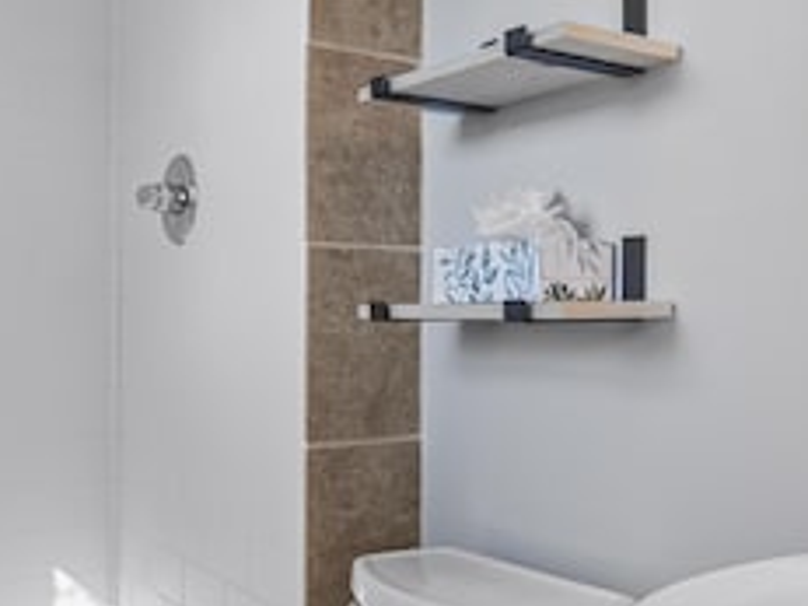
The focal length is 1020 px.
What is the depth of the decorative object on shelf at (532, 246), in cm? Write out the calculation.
Opposite edges: (427, 252), (615, 247)
Real size ≈ 25.6 cm
Apparent size = sqrt((615 - 427)^2 + (252 - 247)^2) = 188 px
Distance from the camera = focal length * real size / apparent size = 1020 * 25.6 / 188 = 138.9 cm
